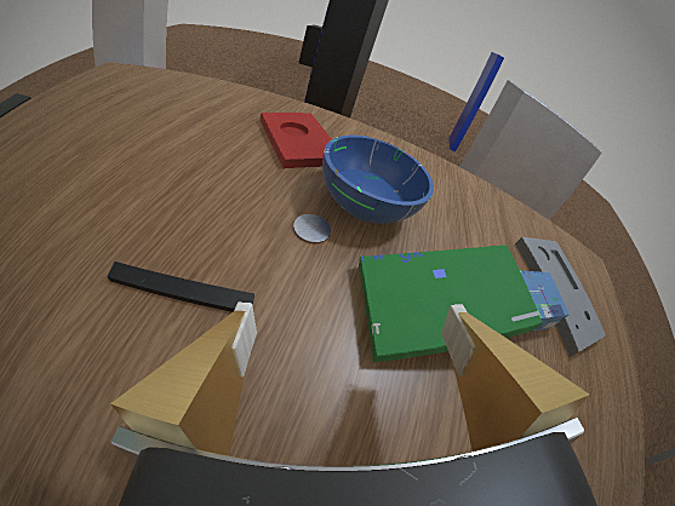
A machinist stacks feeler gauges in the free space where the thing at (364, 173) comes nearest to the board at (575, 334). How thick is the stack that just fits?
12.2 centimetres
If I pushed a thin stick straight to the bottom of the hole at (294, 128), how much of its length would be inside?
0.6 centimetres
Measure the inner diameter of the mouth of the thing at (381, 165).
7.6 centimetres
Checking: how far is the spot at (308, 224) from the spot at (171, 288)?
9.4 centimetres
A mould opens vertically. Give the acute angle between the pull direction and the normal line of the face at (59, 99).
0°
